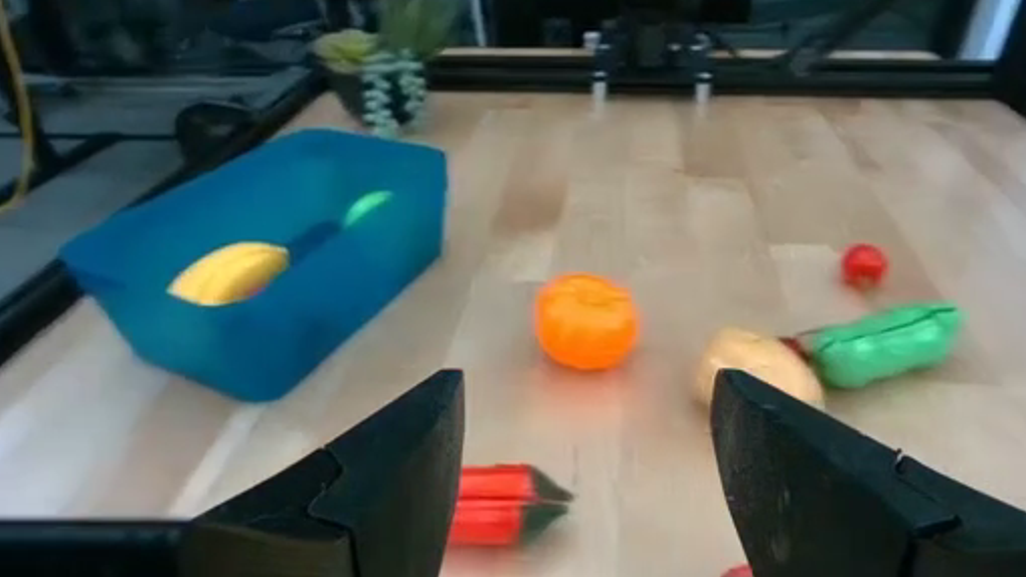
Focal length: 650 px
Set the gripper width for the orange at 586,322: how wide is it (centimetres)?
My estimate is 5.1 cm.
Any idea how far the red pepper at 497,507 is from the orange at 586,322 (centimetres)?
Looks like 10.7 cm.
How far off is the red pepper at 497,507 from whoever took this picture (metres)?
That's 0.237 m.
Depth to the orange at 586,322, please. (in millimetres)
The depth is 314 mm.
